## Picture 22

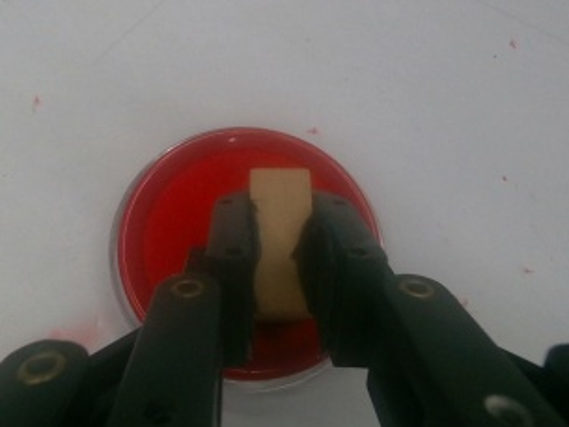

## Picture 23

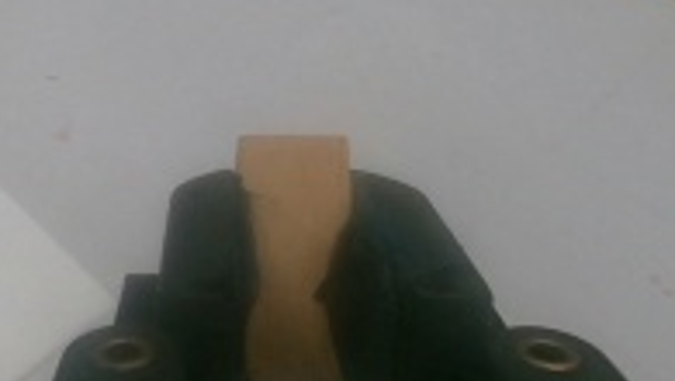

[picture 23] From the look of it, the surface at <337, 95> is 32.6 cm from the camera.
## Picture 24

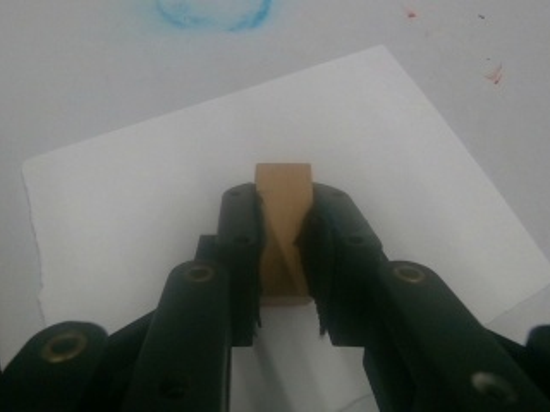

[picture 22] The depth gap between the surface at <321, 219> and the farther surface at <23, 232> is 2.7 cm.
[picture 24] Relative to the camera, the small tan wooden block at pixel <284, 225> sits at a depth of 9.6 cm.
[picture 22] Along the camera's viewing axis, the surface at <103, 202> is 12.8 cm out.
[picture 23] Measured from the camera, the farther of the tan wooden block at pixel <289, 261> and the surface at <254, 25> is the surface at <254, 25>.
